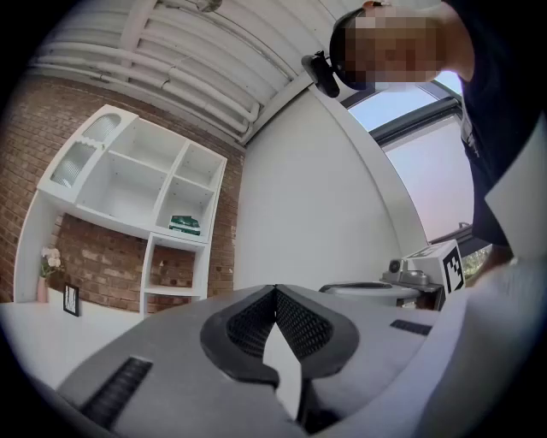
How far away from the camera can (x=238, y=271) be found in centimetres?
93.6

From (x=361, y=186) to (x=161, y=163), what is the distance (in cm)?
124.9

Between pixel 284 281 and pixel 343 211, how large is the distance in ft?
1.455

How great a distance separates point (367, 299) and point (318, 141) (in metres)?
0.869

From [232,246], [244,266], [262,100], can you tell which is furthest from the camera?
[262,100]

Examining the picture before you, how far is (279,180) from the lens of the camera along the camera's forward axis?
0.888 metres

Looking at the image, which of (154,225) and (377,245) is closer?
(377,245)

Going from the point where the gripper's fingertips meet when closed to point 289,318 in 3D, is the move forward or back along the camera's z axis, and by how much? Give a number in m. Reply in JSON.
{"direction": "back", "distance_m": 0.029}

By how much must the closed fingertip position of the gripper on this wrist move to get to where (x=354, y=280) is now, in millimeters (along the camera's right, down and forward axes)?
(288, 176, 299)

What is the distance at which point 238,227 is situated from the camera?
3.641 ft

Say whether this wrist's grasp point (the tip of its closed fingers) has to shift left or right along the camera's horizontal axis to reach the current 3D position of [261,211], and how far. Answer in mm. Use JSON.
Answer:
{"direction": "left", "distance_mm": 100}

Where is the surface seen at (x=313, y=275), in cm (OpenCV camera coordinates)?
(17.0, 24.9, 53.1)

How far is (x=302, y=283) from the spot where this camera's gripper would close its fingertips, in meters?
0.521

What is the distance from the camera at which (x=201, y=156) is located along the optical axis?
0.817 metres

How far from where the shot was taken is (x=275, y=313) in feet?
0.320

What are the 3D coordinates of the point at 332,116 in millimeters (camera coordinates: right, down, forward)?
(385, -685, 691)

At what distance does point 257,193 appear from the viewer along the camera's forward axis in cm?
103.6

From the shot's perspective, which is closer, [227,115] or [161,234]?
[161,234]

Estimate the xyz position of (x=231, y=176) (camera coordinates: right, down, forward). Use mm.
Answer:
(-459, -444, 1288)

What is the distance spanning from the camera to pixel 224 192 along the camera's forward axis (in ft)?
3.823

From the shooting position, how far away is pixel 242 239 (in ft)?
3.313

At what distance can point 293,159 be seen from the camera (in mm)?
842

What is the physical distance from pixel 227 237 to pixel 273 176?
2.055 ft

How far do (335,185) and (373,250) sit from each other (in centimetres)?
33.4

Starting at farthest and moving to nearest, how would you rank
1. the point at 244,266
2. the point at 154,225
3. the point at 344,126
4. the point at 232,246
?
the point at 232,246, the point at 244,266, the point at 344,126, the point at 154,225

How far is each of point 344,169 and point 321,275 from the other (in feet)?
1.645
